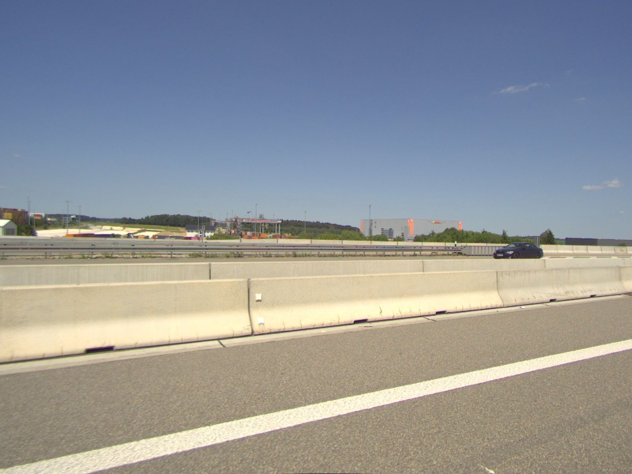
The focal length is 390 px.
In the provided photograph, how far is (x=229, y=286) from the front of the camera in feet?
19.6

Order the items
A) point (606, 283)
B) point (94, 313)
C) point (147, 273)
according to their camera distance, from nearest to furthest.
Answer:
point (94, 313) < point (147, 273) < point (606, 283)

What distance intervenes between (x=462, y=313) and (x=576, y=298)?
14.7ft

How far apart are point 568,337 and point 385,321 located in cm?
290

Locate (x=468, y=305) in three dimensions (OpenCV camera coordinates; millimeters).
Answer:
(3302, 1411, 8278)

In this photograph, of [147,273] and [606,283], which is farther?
[606,283]

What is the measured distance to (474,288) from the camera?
28.2 ft

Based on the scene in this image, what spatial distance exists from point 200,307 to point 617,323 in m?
7.47

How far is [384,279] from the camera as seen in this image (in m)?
7.38

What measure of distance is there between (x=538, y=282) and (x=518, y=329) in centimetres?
401

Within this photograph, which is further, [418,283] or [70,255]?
[70,255]

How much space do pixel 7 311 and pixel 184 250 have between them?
67.2 ft

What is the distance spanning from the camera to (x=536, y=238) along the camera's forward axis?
41025 mm

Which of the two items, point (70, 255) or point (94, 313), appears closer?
point (94, 313)

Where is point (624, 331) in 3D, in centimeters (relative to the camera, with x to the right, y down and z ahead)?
(519, 153, 637)

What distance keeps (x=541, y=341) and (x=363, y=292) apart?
293 centimetres

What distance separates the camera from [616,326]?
6.90m

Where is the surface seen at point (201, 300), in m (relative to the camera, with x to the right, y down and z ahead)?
(-1.68, 0.89, 5.75)

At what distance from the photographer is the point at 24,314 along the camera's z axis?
471cm

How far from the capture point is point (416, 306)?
300 inches

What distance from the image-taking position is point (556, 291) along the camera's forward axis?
10093 millimetres

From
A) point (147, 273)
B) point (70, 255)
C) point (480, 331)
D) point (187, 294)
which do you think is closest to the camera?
point (187, 294)

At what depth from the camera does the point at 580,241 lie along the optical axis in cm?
5751
